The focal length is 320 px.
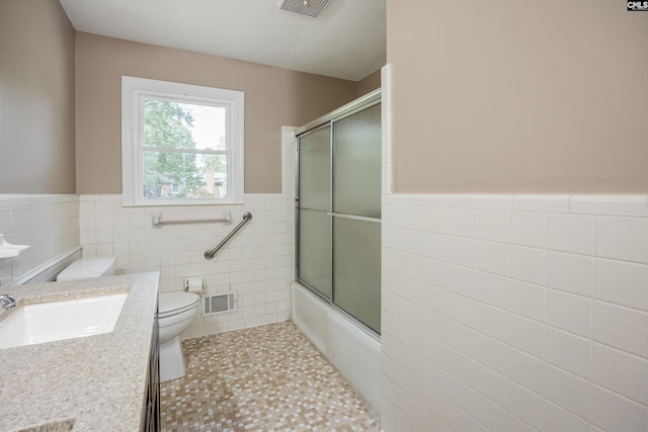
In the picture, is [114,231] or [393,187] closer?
[393,187]

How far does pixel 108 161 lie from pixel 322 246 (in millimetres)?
1708

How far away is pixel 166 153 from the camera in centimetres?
254

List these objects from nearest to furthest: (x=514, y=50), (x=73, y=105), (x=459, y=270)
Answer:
(x=514, y=50) → (x=459, y=270) → (x=73, y=105)

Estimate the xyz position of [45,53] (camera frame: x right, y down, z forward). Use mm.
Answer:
(-1470, -859, 1683)

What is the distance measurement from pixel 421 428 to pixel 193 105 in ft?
8.73

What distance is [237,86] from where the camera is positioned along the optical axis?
2730 millimetres

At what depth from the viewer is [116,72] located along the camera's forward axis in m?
2.35

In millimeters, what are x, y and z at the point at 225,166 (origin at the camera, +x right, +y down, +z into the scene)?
(-849, -427, 2746)

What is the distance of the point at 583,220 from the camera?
812 mm

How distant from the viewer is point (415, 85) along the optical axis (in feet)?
4.42

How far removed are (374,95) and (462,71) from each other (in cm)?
66

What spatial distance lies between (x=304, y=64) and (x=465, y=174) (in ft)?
7.09

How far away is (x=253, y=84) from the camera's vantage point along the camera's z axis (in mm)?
2787

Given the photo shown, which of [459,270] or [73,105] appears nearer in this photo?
[459,270]

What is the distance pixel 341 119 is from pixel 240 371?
182 cm

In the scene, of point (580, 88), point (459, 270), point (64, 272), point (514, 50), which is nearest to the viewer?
point (580, 88)

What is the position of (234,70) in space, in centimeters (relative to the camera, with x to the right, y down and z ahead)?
(-76, -124, 272)

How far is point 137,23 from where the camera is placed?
2158 mm

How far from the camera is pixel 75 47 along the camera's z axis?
2242 millimetres

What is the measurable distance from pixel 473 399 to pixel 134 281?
134 cm

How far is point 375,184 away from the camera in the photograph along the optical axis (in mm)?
1795

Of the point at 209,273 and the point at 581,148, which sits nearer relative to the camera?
the point at 581,148
